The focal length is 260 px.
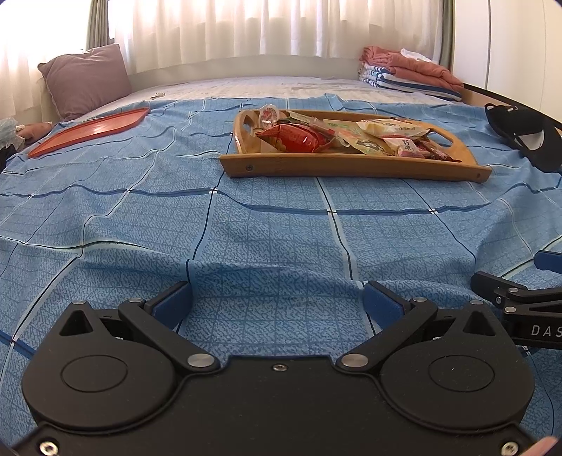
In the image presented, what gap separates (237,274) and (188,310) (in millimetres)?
36

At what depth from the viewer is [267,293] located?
150mm

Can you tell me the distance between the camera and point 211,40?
51.38 inches

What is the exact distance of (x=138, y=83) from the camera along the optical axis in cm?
139.8

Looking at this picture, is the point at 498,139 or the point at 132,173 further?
the point at 498,139

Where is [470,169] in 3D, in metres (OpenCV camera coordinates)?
(0.266, -0.073, 0.292)

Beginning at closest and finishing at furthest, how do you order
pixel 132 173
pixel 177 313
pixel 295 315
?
pixel 177 313 < pixel 295 315 < pixel 132 173

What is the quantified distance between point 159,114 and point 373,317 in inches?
27.64

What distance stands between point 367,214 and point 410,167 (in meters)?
0.118

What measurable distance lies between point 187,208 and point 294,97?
28.02 inches

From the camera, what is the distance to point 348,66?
1.463 meters

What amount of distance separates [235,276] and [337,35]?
1.707 metres

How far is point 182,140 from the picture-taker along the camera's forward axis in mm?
371

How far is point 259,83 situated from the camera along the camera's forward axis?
3.813 feet

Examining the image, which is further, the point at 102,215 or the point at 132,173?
the point at 132,173

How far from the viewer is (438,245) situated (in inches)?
7.49

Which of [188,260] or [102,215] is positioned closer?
[188,260]

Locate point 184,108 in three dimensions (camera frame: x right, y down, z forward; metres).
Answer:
(-0.260, -0.306, 0.631)

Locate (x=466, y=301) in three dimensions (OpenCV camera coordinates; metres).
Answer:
(0.124, 0.053, 0.137)

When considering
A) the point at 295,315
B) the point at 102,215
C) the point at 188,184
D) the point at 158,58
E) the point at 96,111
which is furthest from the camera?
the point at 158,58

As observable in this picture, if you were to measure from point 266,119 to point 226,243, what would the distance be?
268mm

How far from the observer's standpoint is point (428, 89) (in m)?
1.154

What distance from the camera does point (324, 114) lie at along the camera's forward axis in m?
0.481
